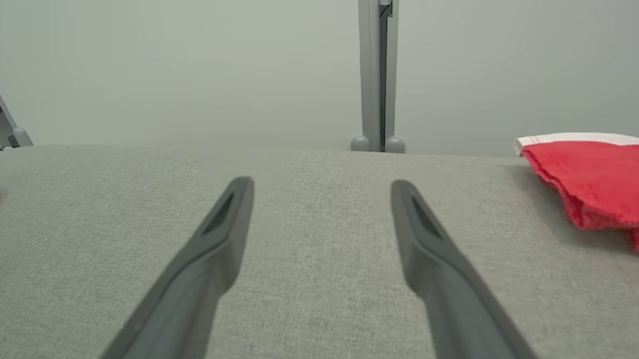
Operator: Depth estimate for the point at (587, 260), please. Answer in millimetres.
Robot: The camera is 233 millimetres from the point at (587, 260).
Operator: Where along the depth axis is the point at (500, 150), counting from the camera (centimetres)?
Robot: Around 63.9 centimetres.
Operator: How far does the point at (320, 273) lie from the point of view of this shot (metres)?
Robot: It's roughly 0.242 metres from the lens.
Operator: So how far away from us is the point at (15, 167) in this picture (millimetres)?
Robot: Estimated at 466 millimetres.
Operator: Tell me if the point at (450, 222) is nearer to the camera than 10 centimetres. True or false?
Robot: false
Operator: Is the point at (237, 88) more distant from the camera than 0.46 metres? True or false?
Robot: true
